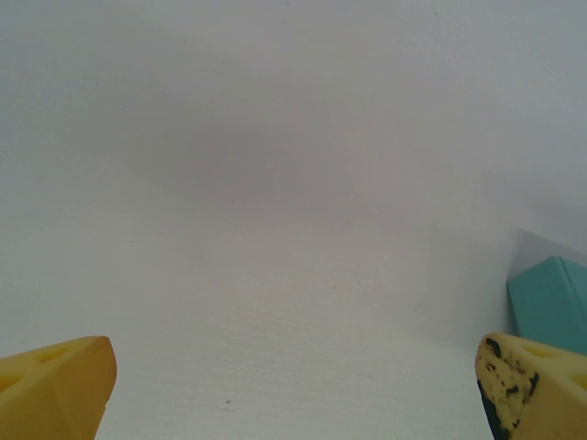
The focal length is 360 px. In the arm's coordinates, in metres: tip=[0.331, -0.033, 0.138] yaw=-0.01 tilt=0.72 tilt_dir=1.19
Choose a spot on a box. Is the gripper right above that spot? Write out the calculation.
Box: pixel (555, 307)
Where the gripper would land: (234, 320)
Offset right in the image ≈ 0.194 m
Offset up in the image ≈ 0.005 m
Image right, in the arm's axes = (cos(yaw), sin(yaw)) = (cos(-0.01), sin(-0.01)) = (1.000, -0.010)
Image up, in the arm's axes = (-sin(yaw), cos(yaw)) = (0.010, 1.000)
Move = offset right × image right + offset up × image up = 0.194 × (1.000, -0.010) + 0.005 × (0.010, 1.000) = (0.194, 0.003) m
New position = tip + move = (0.331, -0.033) + (0.194, 0.003) = (0.525, -0.030) m
Length of the move = √(0.194² + 0.003²) = 0.194 m
Lined up (within 0.02 m)? 0.194 ≥ 0.02, so no
